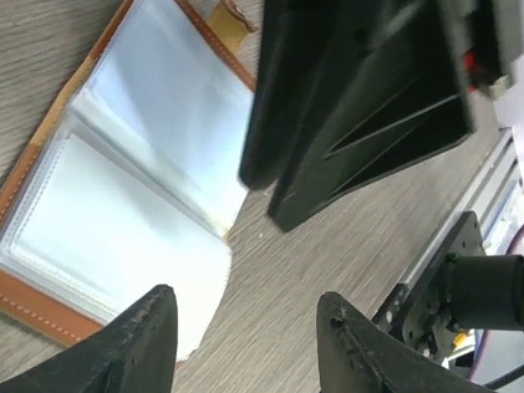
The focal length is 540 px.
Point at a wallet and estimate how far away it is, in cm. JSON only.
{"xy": [108, 220], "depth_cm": 20.5}
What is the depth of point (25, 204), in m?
0.182
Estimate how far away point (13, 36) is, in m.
0.193
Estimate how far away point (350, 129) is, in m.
0.184
